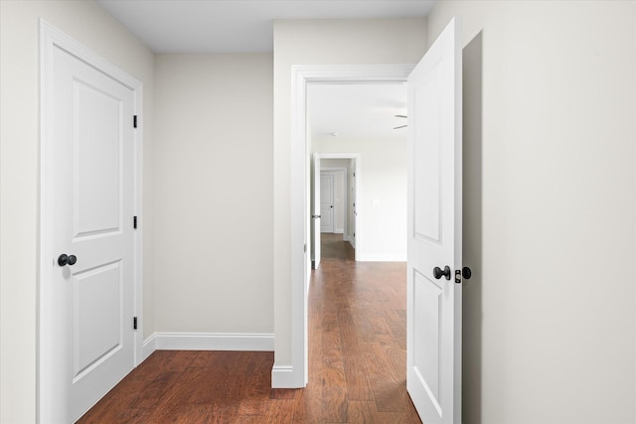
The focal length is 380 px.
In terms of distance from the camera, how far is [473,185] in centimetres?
176

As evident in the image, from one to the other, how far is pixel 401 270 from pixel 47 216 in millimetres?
5583

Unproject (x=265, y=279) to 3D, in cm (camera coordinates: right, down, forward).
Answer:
(-43, 55, 314)

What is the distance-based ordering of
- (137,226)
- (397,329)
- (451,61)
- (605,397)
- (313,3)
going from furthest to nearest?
(397,329) → (137,226) → (313,3) → (451,61) → (605,397)

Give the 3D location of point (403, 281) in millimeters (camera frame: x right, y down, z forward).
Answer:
(1289, 1043, 5762)

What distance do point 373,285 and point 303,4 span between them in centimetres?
406

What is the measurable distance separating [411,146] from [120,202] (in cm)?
197

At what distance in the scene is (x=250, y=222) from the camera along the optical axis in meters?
3.13

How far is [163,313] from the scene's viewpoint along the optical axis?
3152 millimetres

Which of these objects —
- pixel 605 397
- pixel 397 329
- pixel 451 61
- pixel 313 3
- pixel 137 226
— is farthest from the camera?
pixel 397 329

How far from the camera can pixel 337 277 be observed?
6086 millimetres

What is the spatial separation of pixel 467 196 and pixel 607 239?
2.90ft

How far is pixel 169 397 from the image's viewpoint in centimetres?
238

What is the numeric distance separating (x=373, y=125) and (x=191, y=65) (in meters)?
3.82

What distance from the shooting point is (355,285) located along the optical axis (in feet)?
18.1

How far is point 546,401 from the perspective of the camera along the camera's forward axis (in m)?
1.21

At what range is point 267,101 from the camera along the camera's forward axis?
3109 mm

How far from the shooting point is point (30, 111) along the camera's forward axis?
1827mm

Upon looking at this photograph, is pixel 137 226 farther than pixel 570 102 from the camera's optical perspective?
Yes

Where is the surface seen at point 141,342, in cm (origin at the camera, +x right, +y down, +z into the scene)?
(-133, 98, 291)

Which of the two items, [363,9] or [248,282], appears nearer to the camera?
[363,9]

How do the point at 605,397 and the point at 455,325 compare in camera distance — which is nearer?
the point at 605,397

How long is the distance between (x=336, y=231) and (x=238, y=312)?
1041 cm
